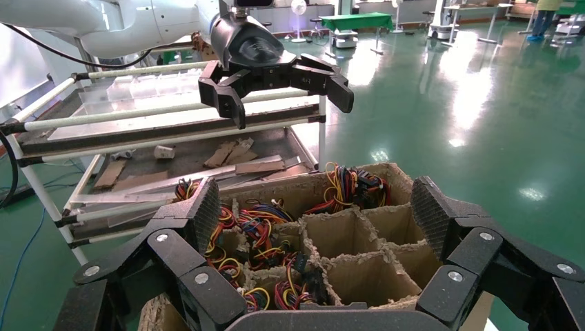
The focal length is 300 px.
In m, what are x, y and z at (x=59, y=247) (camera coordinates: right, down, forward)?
(-1.276, 0.429, 1.616)

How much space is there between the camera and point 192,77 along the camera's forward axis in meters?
1.455

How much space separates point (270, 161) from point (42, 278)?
1252 mm

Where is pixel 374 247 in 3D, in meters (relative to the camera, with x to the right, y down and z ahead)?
(0.115, 0.113, 0.430)

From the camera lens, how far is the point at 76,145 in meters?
1.011

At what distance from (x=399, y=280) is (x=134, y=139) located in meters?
1.011

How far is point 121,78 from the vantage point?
1459 mm

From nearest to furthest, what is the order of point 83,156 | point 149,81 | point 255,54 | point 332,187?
1. point 255,54
2. point 332,187
3. point 83,156
4. point 149,81

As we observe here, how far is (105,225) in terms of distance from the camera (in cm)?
121.4

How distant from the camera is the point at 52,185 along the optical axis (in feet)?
6.726

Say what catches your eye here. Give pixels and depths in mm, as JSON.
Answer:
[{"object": "carton", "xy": [359, 276], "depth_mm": 407}, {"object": "metal rack", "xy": [172, 138], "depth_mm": 1080}]

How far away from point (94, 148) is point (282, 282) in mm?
959

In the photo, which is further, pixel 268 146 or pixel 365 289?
pixel 268 146

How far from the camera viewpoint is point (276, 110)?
1168 millimetres

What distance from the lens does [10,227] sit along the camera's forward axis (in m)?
1.772

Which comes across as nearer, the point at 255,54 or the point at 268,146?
the point at 255,54

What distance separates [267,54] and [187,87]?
1167 mm

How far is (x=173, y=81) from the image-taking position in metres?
1.416
